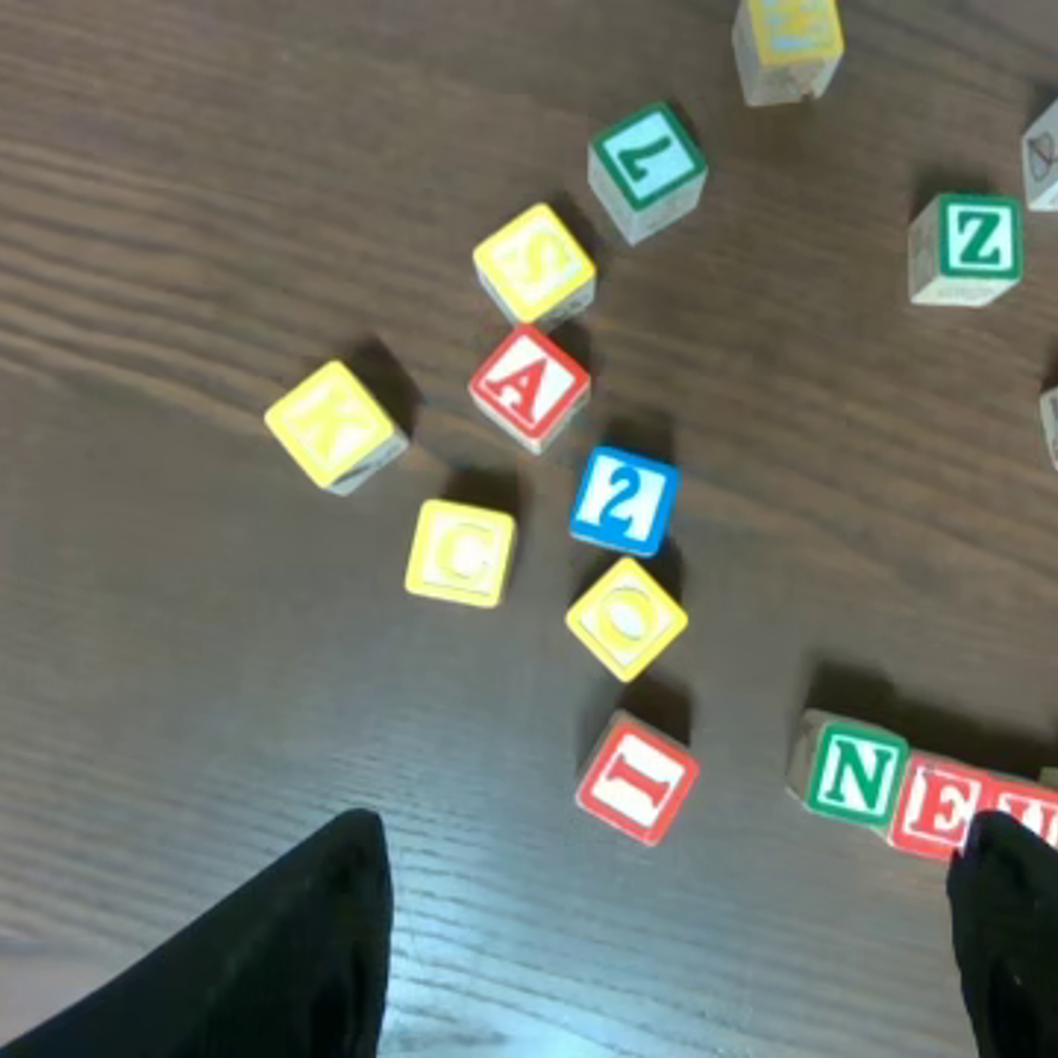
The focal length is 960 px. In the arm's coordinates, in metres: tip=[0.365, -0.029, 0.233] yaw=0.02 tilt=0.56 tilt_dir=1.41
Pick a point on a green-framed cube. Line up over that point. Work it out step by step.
Green-framed cube: pixel (648, 171)
Where the gripper would land: (583, 689)
Offset right in the image ~ 0.016 m
Offset up in the image ~ 0.172 m
Image right, in the arm's axes = (cos(yaw), sin(yaw)) = (cos(0.02), sin(0.02)) = (1.000, 0.020)
Image up, in the arm's axes = (-sin(yaw), cos(yaw)) = (-0.020, 1.000)
Move = offset right * image right + offset up * image up = 0.016 * (1.000, 0.020) + 0.172 * (-0.020, 1.000) = (0.013, 0.172) m
New position = tip + move = (0.365, -0.029) + (0.013, 0.172) = (0.378, 0.143) m
Distance to move = sqrt(0.013**2 + 0.172**2) = 0.172 m
Lined up before moving (within 0.02 m)? 0.172 >= 0.02, so no
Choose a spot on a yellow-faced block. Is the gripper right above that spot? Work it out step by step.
Yellow-faced block: pixel (621, 618)
Where the gripper would land: (583, 689)
Offset right in the image ~ 0.011 m
Offset up in the image ~ 0.025 m
Image right, in the arm's axes = (cos(yaw), sin(yaw)) = (cos(0.02), sin(0.02)) = (1.000, 0.020)
Image up, in the arm's axes = (-sin(yaw), cos(yaw)) = (-0.020, 1.000)
Move = offset right * image right + offset up * image up = 0.011 * (1.000, 0.020) + 0.025 * (-0.020, 1.000) = (0.010, 0.025) m
New position = tip + move = (0.365, -0.029) + (0.010, 0.025) = (0.375, -0.004) m
Distance to move = sqrt(0.010**2 + 0.025**2) = 0.027 m
Lined up (within 0.02 m)? 0.027 >= 0.02, so no
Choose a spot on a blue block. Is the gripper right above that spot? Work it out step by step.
Blue block: pixel (630, 486)
Where the gripper would land: (583, 689)
Offset right in the image ~ 0.013 m
Offset up in the image ~ 0.067 m
Image right, in the arm's axes = (cos(yaw), sin(yaw)) = (cos(0.02), sin(0.02)) = (1.000, 0.020)
Image up, in the arm's axes = (-sin(yaw), cos(yaw)) = (-0.020, 1.000)
Move = offset right * image right + offset up * image up = 0.013 * (1.000, 0.020) + 0.067 * (-0.020, 1.000) = (0.012, 0.067) m
New position = tip + move = (0.365, -0.029) + (0.012, 0.067) = (0.377, 0.038) m
Distance to move = sqrt(0.012**2 + 0.067**2) = 0.068 m
Lined up (within 0.02 m)? 0.068 >= 0.02, so no
